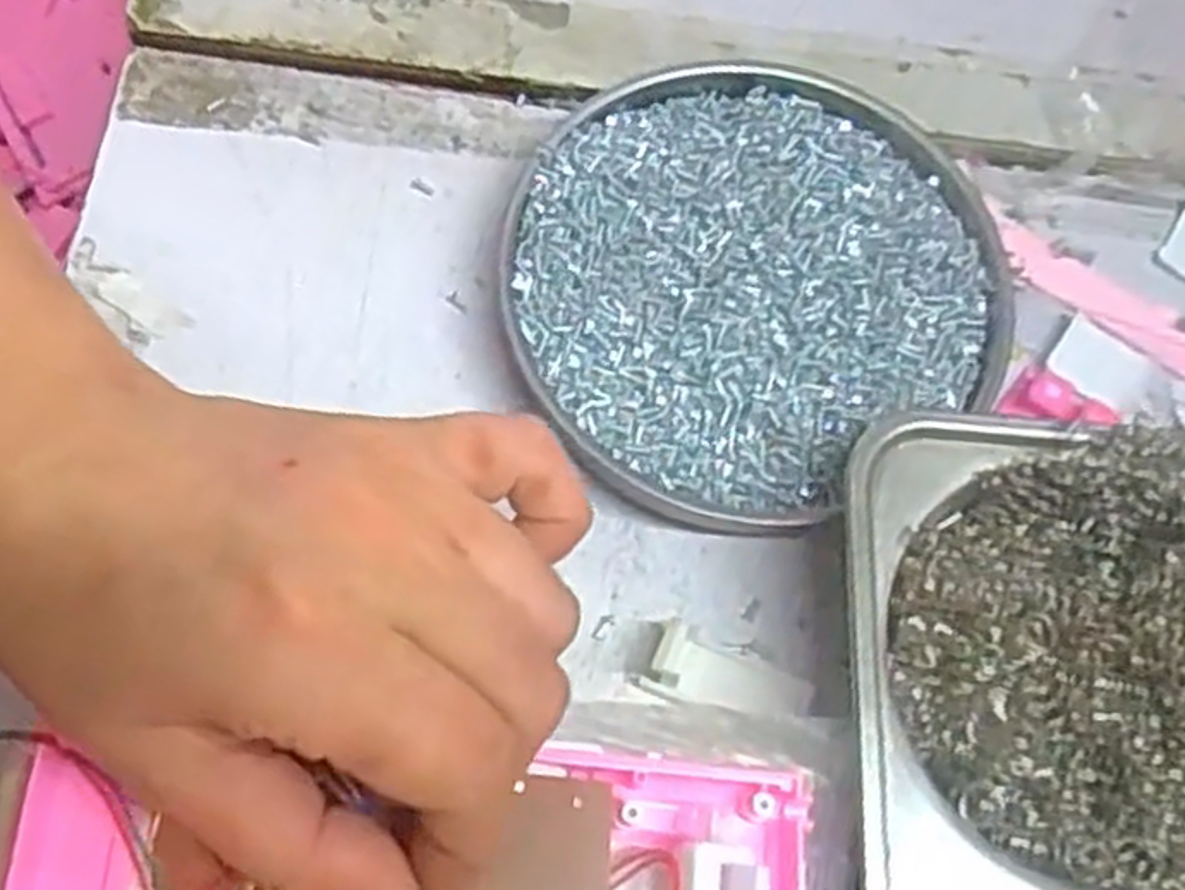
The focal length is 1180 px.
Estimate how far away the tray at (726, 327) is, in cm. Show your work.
Opposite edges: (499, 304), (1014, 304)
Physical span ≈ 14.2 cm
Span in pixels = 1014 − 499 = 515 px
Depth = focal length × physical span ÷ span in pixels = 1180 × 14.2 ÷ 515 = 32.5 cm
